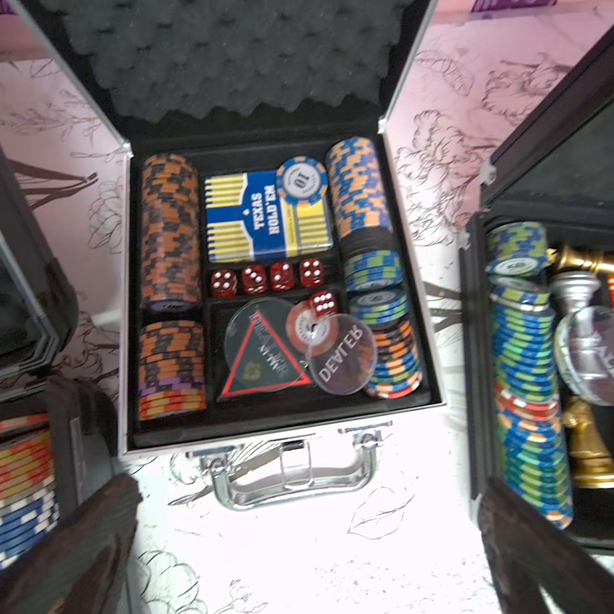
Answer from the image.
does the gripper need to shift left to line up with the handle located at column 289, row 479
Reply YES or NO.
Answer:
YES.
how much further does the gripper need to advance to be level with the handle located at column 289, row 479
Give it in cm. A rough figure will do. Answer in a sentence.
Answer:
The handle located at column 289, row 479 lies ahead of the gripper tips, along the gripper axis, by 9 centimetres.
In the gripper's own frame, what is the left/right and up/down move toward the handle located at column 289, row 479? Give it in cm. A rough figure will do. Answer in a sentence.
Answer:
In the gripper's frame, pointing the fingers straight at the handle located at column 289, row 479 calls for a shift of 1 centimetre left and 12 centimetres down.
